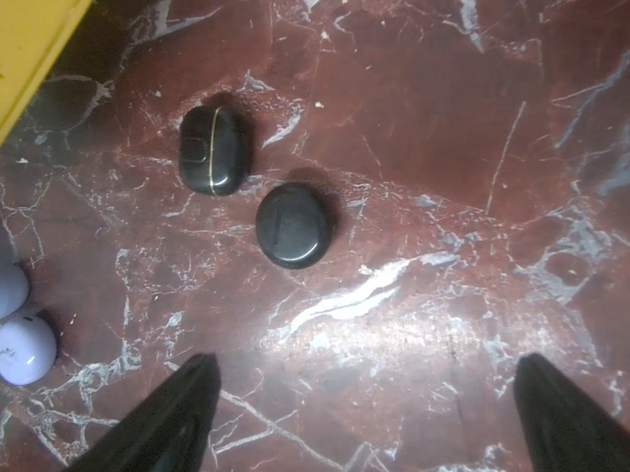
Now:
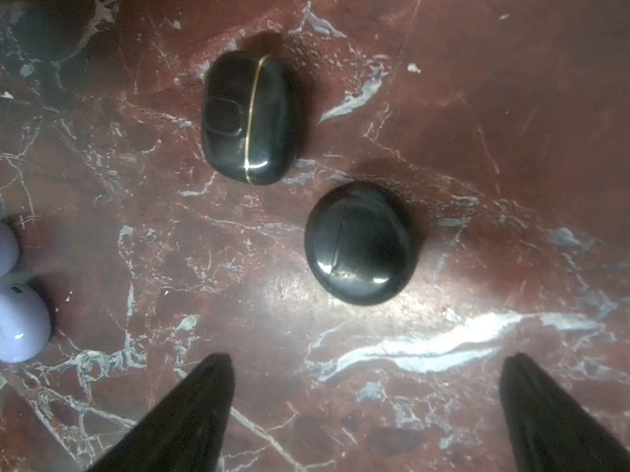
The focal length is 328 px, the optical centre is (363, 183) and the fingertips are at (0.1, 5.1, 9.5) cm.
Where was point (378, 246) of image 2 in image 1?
[305, 224]
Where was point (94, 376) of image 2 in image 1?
[94, 387]
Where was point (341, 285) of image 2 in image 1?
[283, 256]
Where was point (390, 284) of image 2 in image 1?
[317, 250]
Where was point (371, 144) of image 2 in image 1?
[298, 158]
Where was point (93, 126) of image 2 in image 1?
[95, 174]
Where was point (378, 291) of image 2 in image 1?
[310, 255]
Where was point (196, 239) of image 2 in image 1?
[178, 249]
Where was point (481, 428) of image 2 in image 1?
[396, 352]
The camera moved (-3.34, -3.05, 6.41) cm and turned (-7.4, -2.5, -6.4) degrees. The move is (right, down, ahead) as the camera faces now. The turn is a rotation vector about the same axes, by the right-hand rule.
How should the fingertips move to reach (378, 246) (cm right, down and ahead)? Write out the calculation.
Same point in image 1: (305, 224)
Lens distortion: small
Corrected for the turn = (305, 224) rotated by (7.4, 2.5, 6.4) degrees = (318, 176)
Parallax in y = 176 − 246 = -70 px
Pixels from centre = 176 − 183 = -7 px
Depth = (focal length × move down − pixels from centre × move ahead) / parallax = (328 × (-3.05) − (-7) × 6.41) / (-70) = (-1000.4 − (-44.87)) / (-70) = -955.53 / (-70) = 13.7 cm
Right of the camera ≈ 0.6 cm
Down from the camera ≈ 2.4 cm
Offset = (right, down, depth) − fingertips = (0.6, 2.4, 13.7) − (0.1, 5.1, 9.5) = (0.5, -2.7, 4.2) cm
Between the fingers? no
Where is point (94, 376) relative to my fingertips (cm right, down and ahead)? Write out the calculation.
Same point in image 1: (94, 387)
Lens distortion: small
Corrected for the turn = (94, 387) rotated by (7.4, 2.5, 6.4) degrees = (116, 300)
Parallax in y = 300 − 376 = -76 px
Pixels from centre = 300 − 183 = 117 px
Depth = (focal length × move down − pixels from centre × move ahead) / parallax = (328 × (-3.05) − 117 × 6.41) / (-76) = (-1000.4 − 749.97) / (-76) = -1750.37 / (-76) = 23.0 cm
Right of the camera ≈ -18.9 cm
Down from the camera ≈ 12.7 cm
Offset = (right, down, depth) − fingertips = (-18.9, 12.7, 23.0) − (0.1, 5.1, 9.5) = (-19.0, 7.6, 13.5) cm
Between the fingers? no
